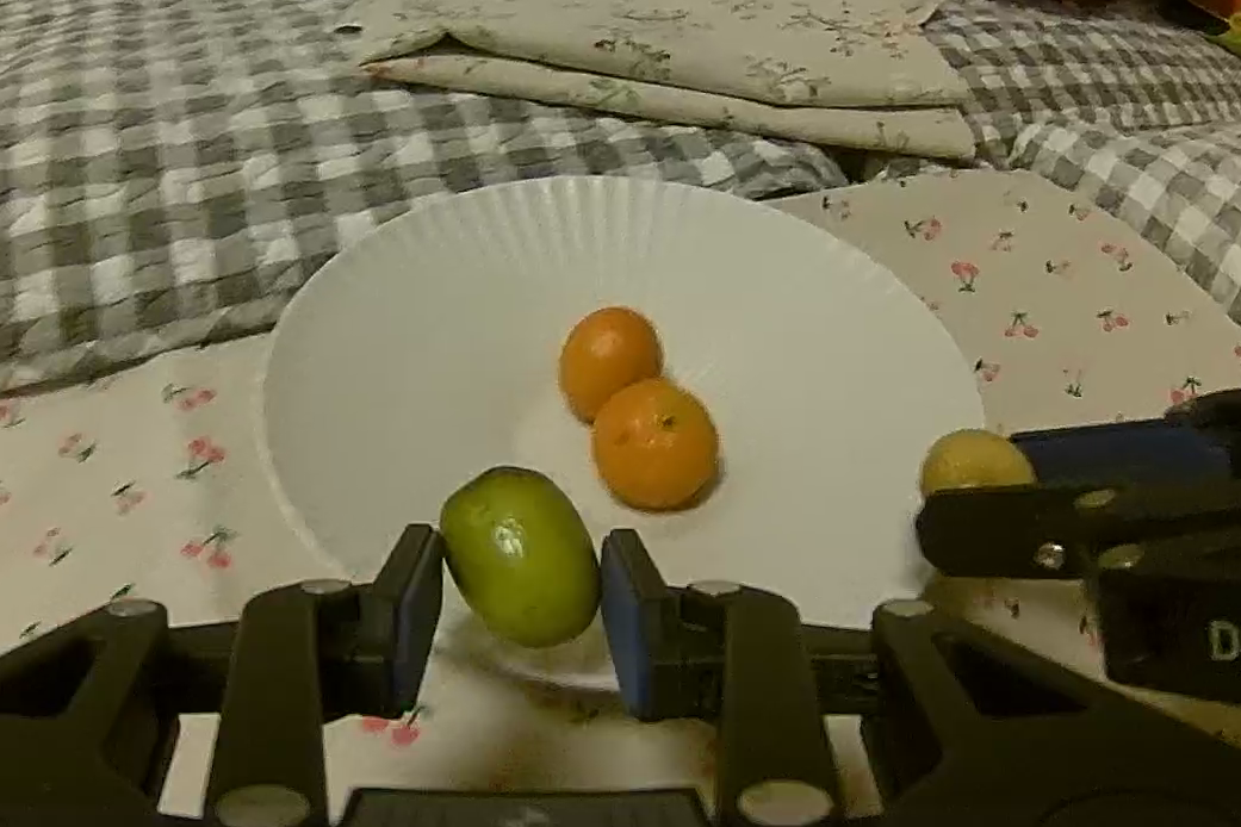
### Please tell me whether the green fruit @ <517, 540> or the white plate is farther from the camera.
white plate

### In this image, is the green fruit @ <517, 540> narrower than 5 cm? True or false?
True

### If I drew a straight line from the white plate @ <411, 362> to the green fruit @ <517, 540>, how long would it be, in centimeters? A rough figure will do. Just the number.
14

